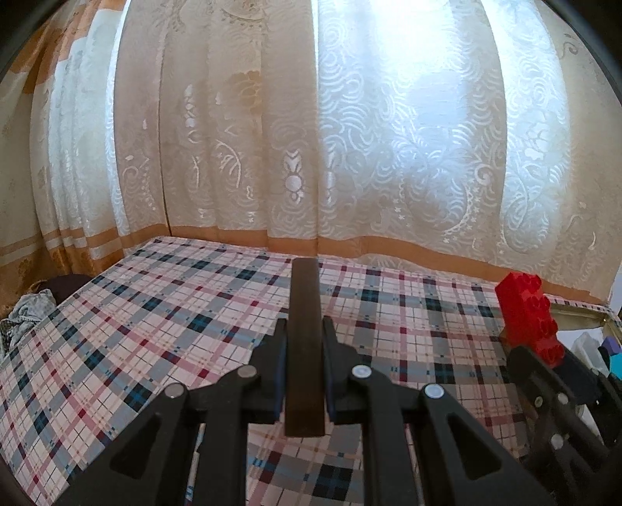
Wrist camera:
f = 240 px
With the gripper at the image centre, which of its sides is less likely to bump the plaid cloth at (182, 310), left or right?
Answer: Right.
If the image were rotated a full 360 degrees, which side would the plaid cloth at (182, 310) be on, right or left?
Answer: Left.
